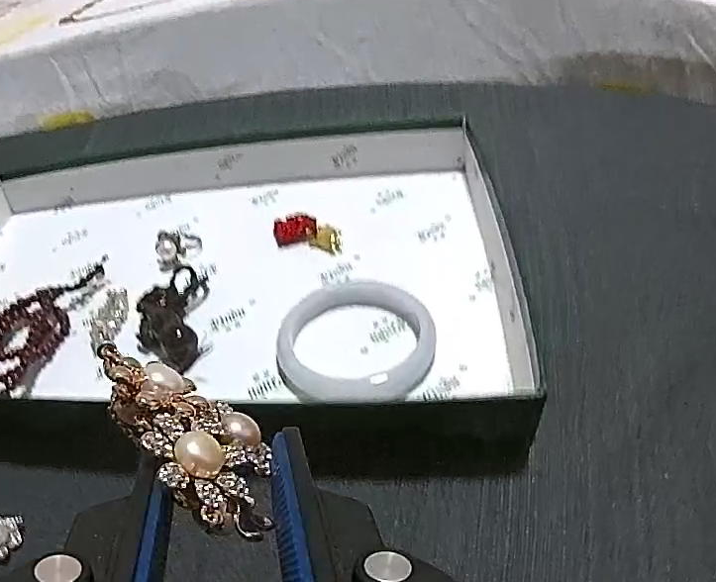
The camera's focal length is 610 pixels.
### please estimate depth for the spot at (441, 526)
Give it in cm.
Around 20.0 centimetres

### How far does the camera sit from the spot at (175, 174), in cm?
Around 37.5 centimetres

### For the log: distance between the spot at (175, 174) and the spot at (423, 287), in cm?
Around 18.5 centimetres

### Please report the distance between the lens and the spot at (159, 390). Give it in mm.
Around 116 millimetres

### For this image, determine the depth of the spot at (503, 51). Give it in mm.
Around 518 millimetres

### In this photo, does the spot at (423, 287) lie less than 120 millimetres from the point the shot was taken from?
No

